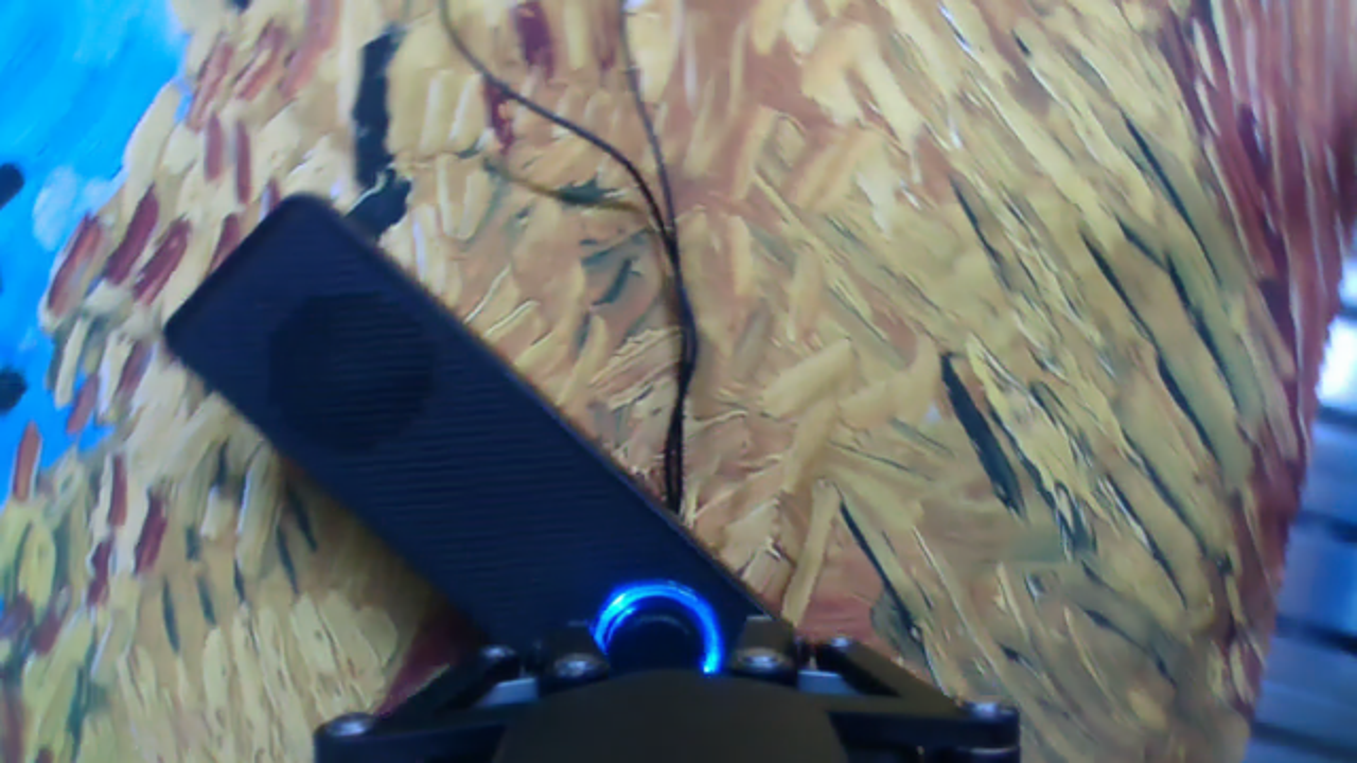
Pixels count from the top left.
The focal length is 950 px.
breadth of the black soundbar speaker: 0.06 metres
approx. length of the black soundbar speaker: 0.14 metres
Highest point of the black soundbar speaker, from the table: 0.06 metres
